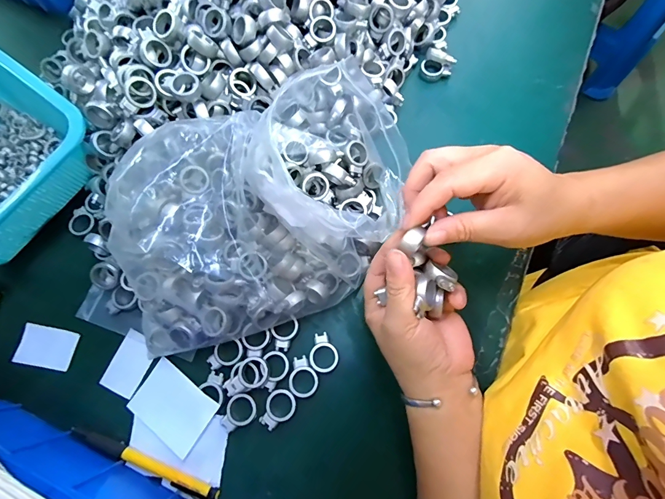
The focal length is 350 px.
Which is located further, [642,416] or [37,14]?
[37,14]

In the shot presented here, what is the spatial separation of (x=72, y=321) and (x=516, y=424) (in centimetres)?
38.6

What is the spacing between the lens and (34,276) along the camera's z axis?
0.35 metres

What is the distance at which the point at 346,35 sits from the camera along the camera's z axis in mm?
350

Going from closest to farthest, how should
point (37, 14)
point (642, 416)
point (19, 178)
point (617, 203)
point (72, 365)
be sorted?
point (642, 416), point (617, 203), point (72, 365), point (19, 178), point (37, 14)

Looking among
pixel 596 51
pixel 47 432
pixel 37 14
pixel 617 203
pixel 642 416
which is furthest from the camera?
pixel 596 51

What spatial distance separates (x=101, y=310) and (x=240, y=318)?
5.59 inches

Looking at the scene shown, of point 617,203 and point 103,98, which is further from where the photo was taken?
point 103,98

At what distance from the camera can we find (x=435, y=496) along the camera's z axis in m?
0.24

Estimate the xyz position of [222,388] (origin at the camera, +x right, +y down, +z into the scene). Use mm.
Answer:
(-97, 122, 309)

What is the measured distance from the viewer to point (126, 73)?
0.32 meters

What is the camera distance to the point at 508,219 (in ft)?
0.76

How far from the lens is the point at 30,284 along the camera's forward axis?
0.34 m

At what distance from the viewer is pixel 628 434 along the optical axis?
0.17 m

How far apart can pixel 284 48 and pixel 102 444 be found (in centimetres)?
38.8

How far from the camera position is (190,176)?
1.089 ft

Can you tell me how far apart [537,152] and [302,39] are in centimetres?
27.0

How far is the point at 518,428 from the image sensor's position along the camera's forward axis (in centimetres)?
22.0

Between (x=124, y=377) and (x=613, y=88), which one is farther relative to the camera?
(x=613, y=88)

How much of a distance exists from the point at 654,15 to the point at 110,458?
4.878 feet

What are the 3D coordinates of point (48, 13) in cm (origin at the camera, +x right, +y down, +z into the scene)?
(-36.9, -30.7, 45.4)

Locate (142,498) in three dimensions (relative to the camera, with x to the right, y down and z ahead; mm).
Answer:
(-149, 195, 275)

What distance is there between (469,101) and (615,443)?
343 millimetres
